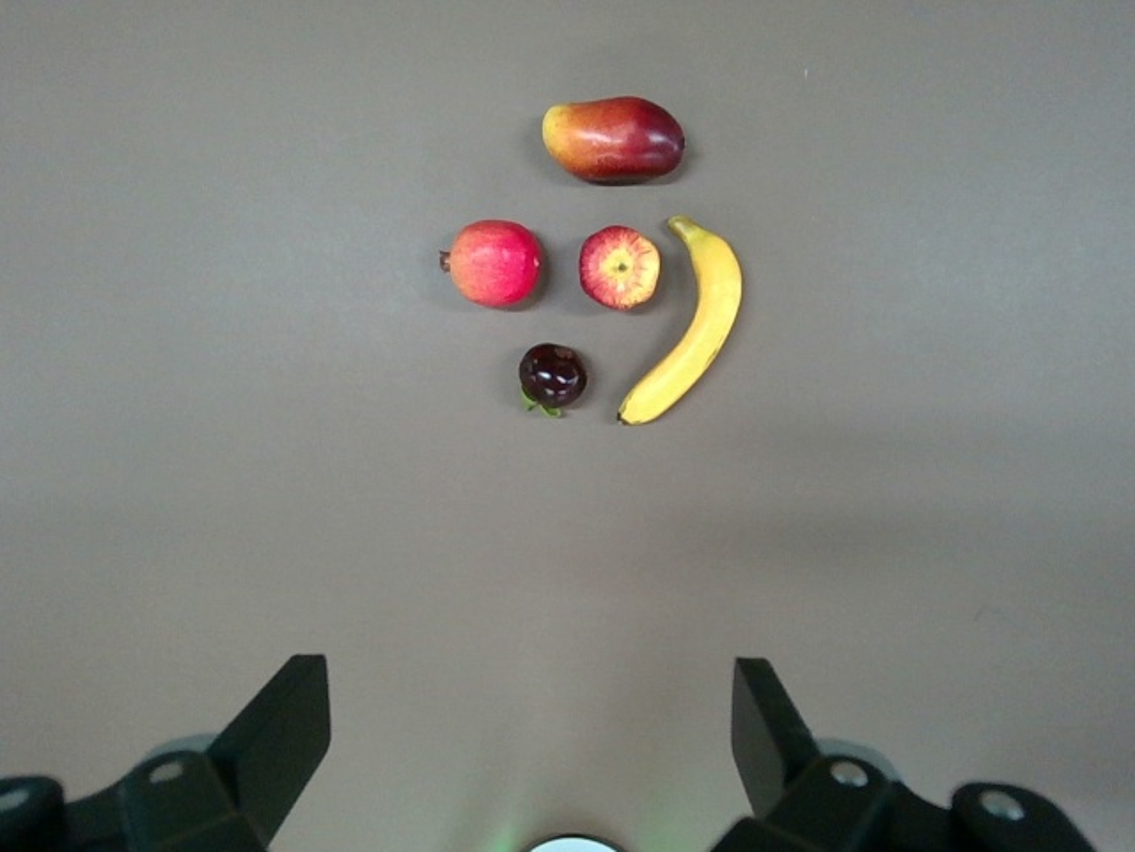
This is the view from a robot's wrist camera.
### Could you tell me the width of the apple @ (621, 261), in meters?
Best guess: 0.066 meters.

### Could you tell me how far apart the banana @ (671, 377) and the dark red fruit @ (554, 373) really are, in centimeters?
They're about 10.5 centimeters apart.

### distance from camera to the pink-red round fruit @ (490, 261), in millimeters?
The camera is 576 millimeters from the pink-red round fruit @ (490, 261).

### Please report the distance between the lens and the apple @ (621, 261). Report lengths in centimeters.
57.5 centimeters or so.

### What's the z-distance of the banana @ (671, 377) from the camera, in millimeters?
Roughly 614 millimeters from the viewpoint.

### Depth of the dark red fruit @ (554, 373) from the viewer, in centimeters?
Close to 60.4 centimeters.

